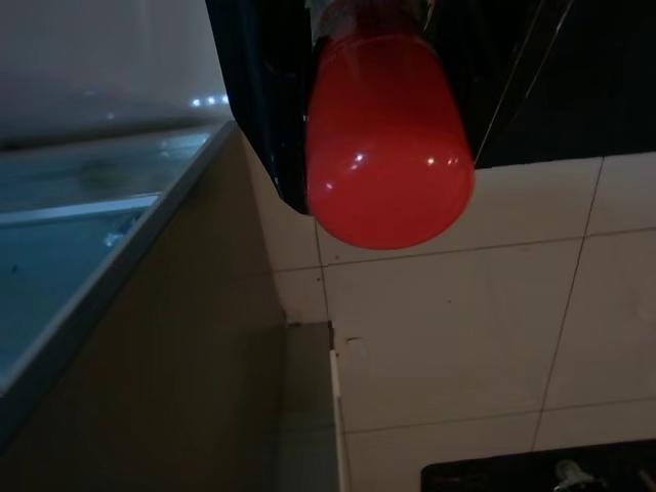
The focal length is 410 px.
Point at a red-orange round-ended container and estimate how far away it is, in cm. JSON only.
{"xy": [391, 166], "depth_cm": 6.0}
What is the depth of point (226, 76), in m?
0.070
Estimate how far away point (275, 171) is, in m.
0.081
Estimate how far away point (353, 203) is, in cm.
6.4
